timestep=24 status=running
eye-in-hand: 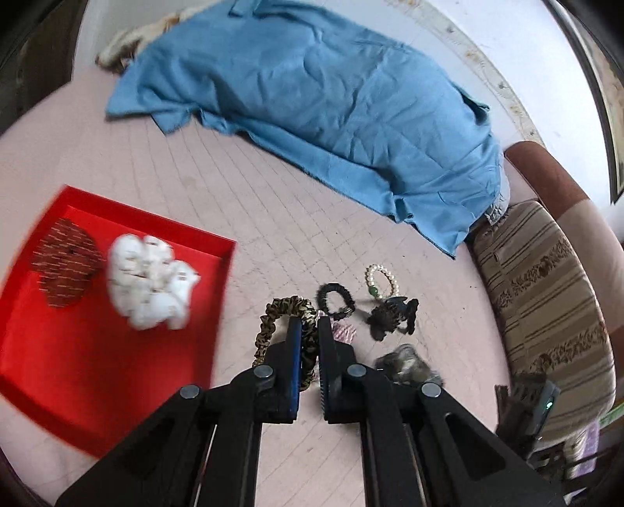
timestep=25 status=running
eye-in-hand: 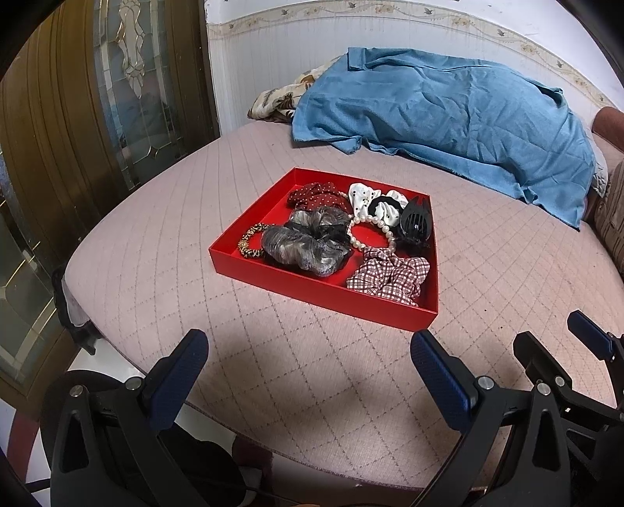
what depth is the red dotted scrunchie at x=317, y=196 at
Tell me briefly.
Around 32.2cm.
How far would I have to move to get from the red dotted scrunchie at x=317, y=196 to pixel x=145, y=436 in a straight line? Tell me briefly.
Just about 31.8cm.
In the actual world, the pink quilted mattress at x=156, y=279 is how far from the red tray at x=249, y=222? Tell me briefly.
The distance is about 14.5cm.
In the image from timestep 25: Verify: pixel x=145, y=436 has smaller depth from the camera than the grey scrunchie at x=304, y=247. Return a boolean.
true
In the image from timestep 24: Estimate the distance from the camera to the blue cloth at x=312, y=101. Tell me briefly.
The blue cloth at x=312, y=101 sits about 38.4cm away.
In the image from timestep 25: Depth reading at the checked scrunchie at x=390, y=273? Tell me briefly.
Roughly 22.7cm.
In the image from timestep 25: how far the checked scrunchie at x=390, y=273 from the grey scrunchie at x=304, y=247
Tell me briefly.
Just about 8.9cm.
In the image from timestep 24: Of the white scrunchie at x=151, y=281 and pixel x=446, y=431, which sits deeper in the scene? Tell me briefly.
The white scrunchie at x=151, y=281, it's more distant.
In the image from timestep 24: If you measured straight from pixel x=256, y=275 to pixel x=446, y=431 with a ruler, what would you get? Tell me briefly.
That's roughly 25.0cm.
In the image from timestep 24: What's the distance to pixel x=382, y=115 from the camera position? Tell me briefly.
Depth: 40.3cm.
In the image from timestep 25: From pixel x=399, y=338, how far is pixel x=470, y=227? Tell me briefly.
They're about 26.9cm apart.
